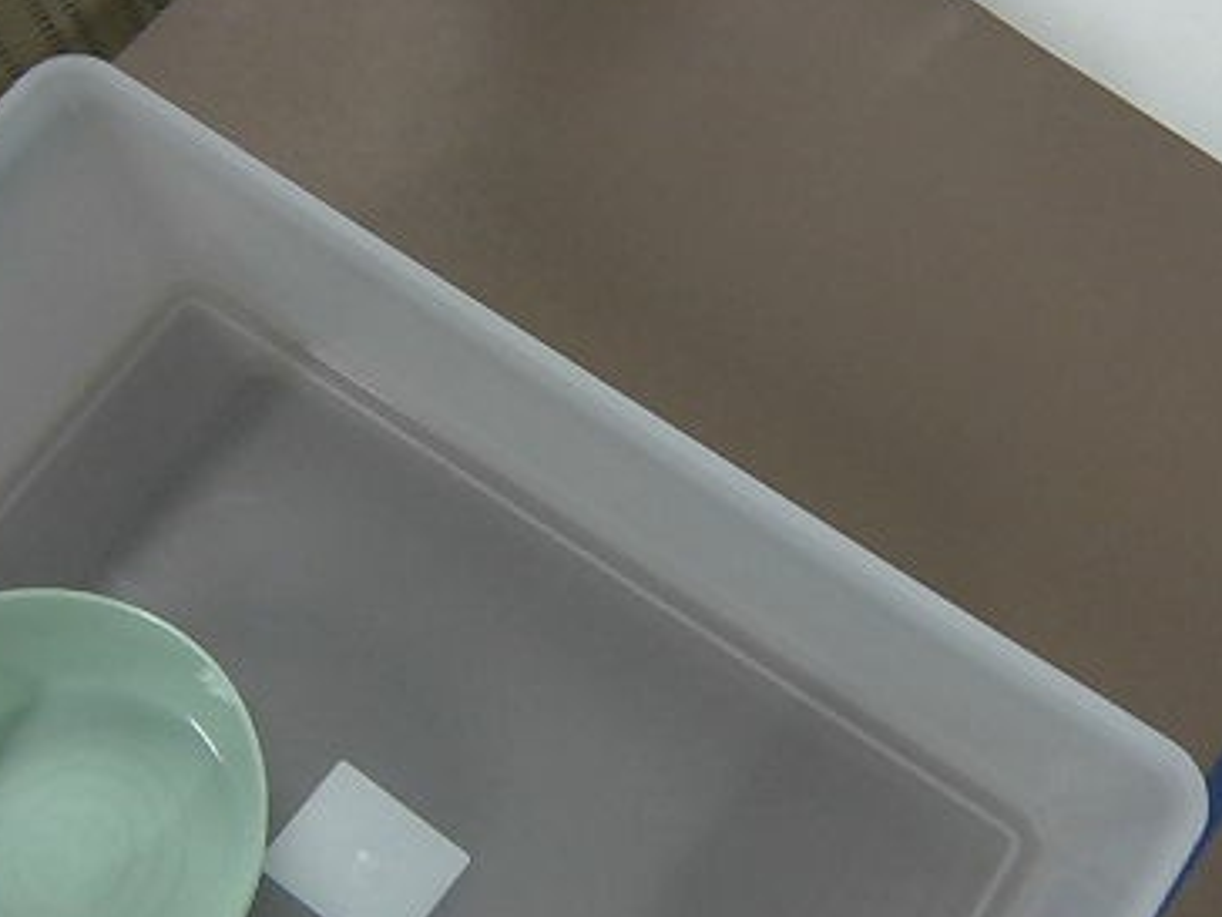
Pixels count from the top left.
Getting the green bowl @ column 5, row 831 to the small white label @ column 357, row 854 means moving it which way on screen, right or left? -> right
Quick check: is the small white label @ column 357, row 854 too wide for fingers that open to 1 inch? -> yes
